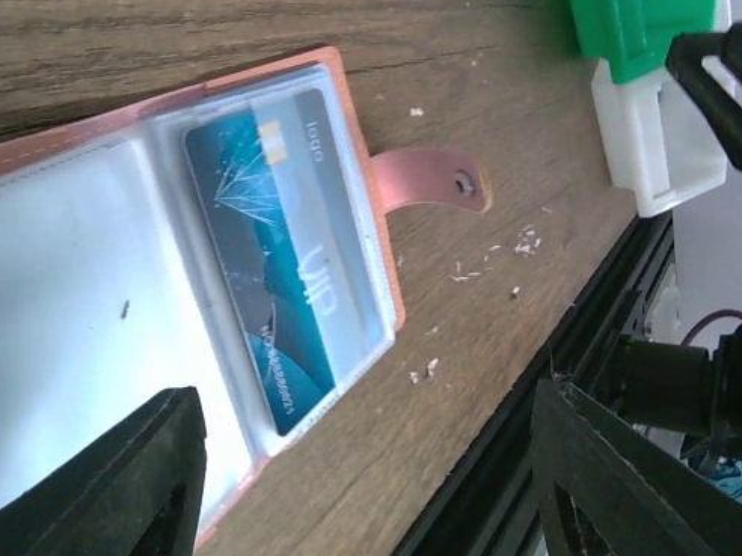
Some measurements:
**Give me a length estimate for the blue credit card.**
It comes to about 8.5 centimeters.

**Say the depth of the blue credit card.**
15.7 centimeters, roughly.

